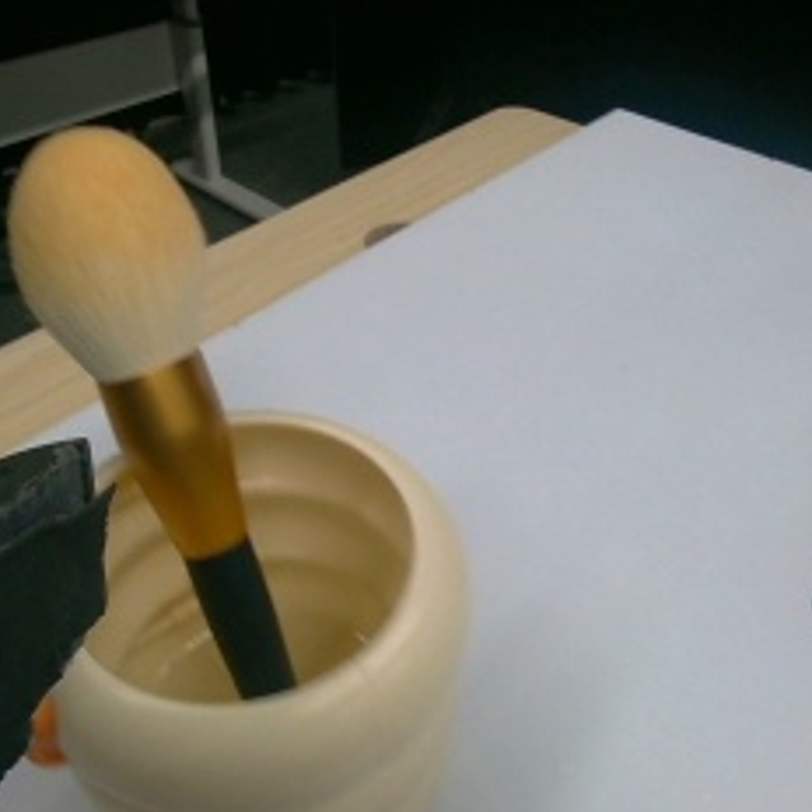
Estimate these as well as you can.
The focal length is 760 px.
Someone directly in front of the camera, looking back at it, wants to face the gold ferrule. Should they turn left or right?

right

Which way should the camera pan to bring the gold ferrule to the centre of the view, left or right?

left

